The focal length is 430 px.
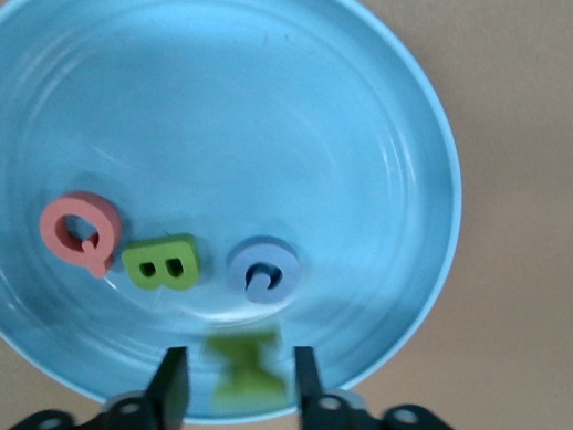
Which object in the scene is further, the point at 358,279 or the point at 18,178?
the point at 358,279

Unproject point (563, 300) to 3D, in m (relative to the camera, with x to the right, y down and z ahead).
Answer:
(0.135, 0.042, 0.213)

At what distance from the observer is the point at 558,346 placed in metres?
0.226

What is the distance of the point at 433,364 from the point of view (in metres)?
0.227

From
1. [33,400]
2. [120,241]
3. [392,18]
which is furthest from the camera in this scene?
[33,400]

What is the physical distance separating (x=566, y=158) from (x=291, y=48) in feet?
0.409

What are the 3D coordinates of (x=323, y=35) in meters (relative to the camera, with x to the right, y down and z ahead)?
(0.012, -0.061, 0.146)

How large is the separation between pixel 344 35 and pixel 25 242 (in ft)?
0.497

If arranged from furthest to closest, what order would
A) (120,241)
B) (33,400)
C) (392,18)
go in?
1. (33,400)
2. (120,241)
3. (392,18)

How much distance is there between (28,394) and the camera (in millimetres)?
223

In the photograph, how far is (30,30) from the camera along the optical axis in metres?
0.134

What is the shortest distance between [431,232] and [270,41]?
9.6 cm

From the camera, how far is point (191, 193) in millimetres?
176

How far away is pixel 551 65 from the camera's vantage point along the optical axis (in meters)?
0.166

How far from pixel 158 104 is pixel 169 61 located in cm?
1.7

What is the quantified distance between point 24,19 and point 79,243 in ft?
0.297

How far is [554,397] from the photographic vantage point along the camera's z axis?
24.2cm

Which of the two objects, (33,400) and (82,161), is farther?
(33,400)

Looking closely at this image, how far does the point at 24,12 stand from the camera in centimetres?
12.8

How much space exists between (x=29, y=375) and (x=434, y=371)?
0.214 meters

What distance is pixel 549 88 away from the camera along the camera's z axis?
170 millimetres

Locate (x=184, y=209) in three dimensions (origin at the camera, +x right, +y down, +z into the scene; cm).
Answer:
(-4.3, -0.2, 17.9)

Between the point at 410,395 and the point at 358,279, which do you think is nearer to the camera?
the point at 358,279
